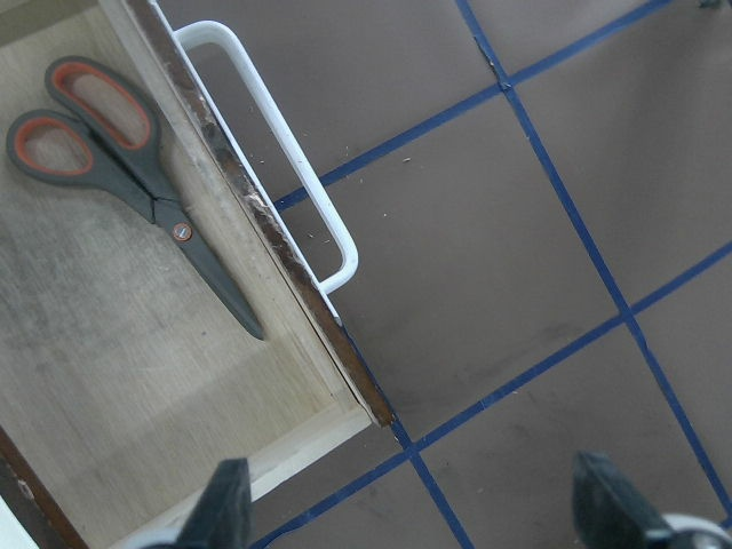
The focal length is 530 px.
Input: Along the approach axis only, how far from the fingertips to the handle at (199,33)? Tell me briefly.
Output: That'd be 14.7 cm.
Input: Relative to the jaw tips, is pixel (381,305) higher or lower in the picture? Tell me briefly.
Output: Pixel (381,305) is higher in the picture.
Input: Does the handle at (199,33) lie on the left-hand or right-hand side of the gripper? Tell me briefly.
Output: Left, I think.
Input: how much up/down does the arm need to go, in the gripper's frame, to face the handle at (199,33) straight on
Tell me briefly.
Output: Go 17.6 cm up.
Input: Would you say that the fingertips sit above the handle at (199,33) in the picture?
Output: No.
